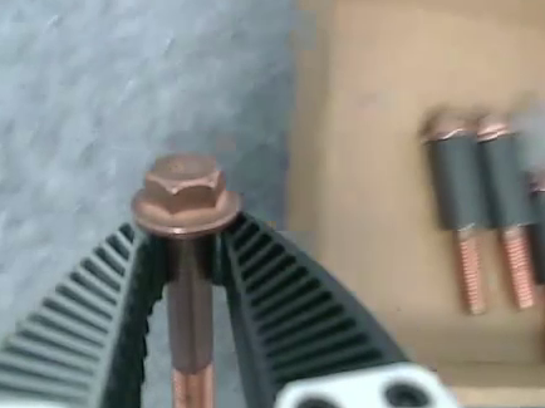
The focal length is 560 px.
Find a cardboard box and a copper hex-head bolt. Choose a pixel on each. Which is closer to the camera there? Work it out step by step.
Cardboard box: at (421, 18), depth ≈ 23.4 cm
Copper hex-head bolt: at (450, 137), depth ≈ 20.6 cm
Comparison: 20.6 < 23.4
Closer to the camera: copper hex-head bolt
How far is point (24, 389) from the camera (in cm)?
7.9
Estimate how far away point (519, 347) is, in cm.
21.0
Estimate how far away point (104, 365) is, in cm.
8.3
